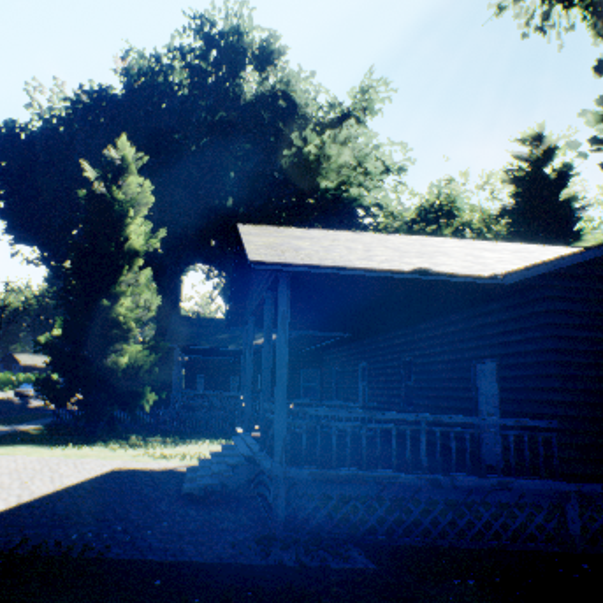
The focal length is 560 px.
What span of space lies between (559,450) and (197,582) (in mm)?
6747

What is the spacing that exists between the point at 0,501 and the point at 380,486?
7122 mm

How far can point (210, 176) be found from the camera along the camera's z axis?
4256 cm

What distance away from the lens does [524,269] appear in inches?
412

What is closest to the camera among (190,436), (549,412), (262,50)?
(549,412)

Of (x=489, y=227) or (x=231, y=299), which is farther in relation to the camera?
(x=489, y=227)

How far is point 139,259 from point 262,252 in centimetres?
1614

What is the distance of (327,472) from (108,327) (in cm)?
1762

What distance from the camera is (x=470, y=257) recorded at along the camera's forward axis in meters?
12.7

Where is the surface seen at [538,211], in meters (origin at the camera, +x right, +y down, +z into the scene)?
(18.35, -7.40, 46.14)

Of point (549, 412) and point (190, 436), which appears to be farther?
point (190, 436)

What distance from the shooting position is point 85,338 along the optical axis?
24062mm

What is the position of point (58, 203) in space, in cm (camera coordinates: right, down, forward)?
(-2146, -874, 4667)

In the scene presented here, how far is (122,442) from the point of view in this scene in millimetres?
22778

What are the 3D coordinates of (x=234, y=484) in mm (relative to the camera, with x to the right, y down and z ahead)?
(-1506, 3787, 12432)

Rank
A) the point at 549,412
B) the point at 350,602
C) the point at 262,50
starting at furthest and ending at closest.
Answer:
1. the point at 262,50
2. the point at 549,412
3. the point at 350,602

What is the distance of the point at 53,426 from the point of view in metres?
27.8

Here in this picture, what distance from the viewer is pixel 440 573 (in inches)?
333

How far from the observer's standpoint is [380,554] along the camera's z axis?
367 inches

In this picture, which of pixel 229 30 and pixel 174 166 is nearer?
pixel 174 166

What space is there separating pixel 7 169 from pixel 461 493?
4957 cm

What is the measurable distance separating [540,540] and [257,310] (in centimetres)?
846

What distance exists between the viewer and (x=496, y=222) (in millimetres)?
51782
